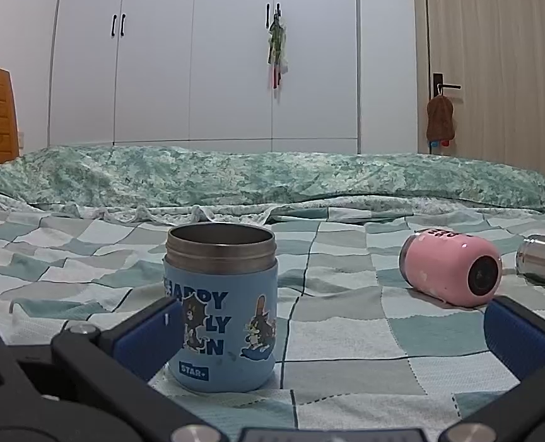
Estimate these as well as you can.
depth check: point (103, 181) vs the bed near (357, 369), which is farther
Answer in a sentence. Out of point (103, 181) and the bed near (357, 369), the one further from the camera is point (103, 181).
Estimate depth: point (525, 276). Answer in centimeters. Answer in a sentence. The camera is separated from point (525, 276) by 57.9 centimeters.
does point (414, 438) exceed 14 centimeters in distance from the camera nope
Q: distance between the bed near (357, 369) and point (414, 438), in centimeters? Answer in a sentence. Measured in 3D, the distance from the bed near (357, 369) to point (414, 438) is 30.3 centimeters.
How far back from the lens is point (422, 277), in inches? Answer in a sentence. The distance from the camera to point (422, 277) is 20.9 inches.
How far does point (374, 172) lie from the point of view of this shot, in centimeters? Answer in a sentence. In this image, the depth of point (374, 172) is roughly 117.7 centimeters.
